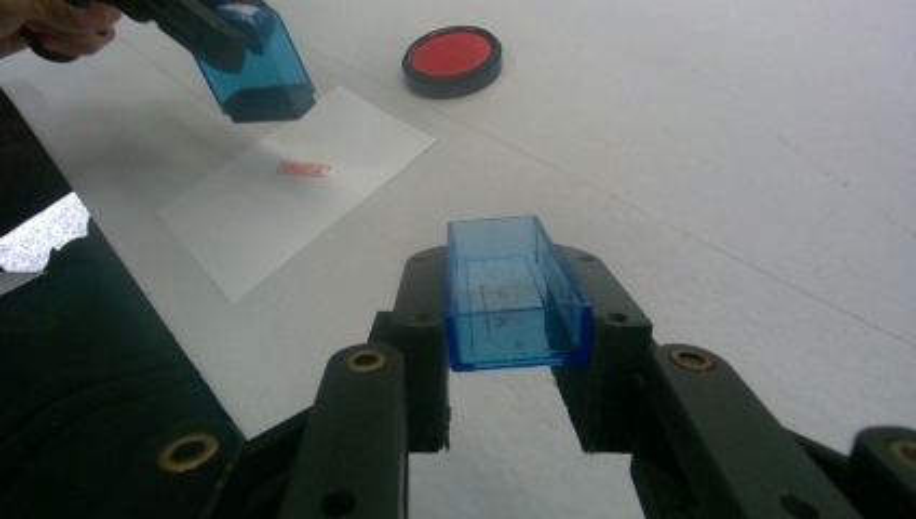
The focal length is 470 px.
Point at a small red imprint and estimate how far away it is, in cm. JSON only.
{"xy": [314, 169], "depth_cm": 29.0}
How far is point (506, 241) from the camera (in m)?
0.123
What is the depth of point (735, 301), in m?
0.197
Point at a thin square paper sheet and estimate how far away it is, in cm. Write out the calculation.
Location: (253, 213)
Edge pixels: (195, 258), (379, 110)
Size in pixels = √((379 - 195)² + (258 - 110)²) = 236 px
Real size ≈ 14.6 cm
Distance = focal length × real size / size in pixels = 470 × 14.6 / 236 = 29.1 cm
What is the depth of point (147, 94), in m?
0.376
